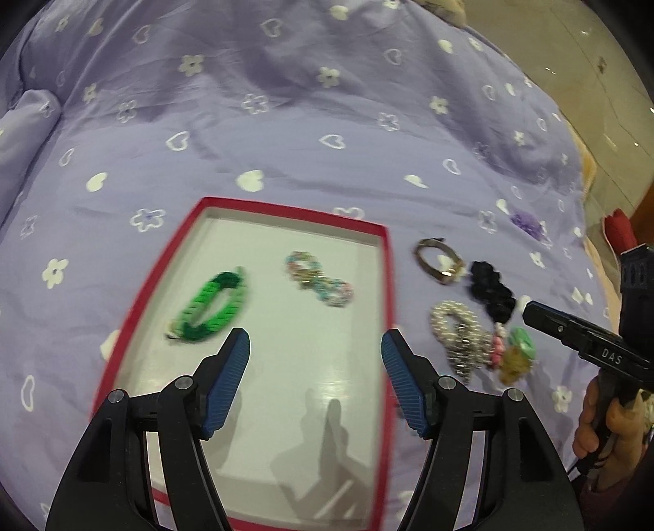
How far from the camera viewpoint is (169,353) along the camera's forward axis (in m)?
0.174

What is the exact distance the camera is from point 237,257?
246 millimetres

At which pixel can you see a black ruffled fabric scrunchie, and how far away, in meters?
(490, 292), 0.241 meters

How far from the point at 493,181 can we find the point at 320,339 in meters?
0.514

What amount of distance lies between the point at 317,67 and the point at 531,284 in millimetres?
505

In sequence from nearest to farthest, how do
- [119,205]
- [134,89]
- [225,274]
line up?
1. [225,274]
2. [119,205]
3. [134,89]

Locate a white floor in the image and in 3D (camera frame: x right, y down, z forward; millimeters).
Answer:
[334, 354], at (15, 71, 198)

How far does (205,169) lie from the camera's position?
30.2 cm

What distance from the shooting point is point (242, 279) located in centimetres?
22.6

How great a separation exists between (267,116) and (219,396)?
0.402 m

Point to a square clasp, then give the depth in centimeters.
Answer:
(437, 261), 27.9 centimeters

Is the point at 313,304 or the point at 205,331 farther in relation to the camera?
the point at 313,304

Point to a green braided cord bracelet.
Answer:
(213, 306)

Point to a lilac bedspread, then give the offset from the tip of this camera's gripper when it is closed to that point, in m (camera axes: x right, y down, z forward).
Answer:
[285,122], offset (-0.047, -0.269, 0.224)

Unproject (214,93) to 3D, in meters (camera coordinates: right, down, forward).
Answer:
(-0.163, -0.283, 0.314)

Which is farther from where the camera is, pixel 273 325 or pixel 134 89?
pixel 134 89

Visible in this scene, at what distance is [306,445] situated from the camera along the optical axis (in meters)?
0.150

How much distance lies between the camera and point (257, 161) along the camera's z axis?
32.6 centimetres

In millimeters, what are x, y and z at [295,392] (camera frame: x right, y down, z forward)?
(-15, 94, 175)

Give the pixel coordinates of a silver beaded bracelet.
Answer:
(462,334)

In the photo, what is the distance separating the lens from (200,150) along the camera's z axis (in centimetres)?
30.9

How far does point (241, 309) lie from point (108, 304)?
137 mm

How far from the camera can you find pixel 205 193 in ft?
0.935
